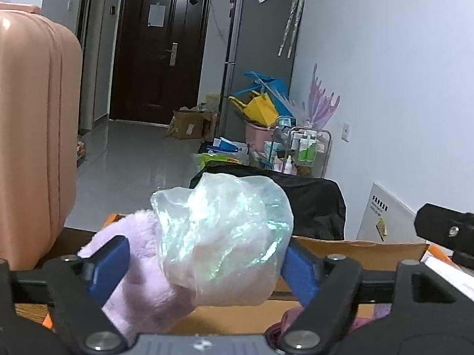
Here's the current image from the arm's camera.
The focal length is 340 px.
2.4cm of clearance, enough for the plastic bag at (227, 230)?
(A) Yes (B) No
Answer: (B) No
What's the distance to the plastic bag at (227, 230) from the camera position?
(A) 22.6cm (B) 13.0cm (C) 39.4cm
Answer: (B) 13.0cm
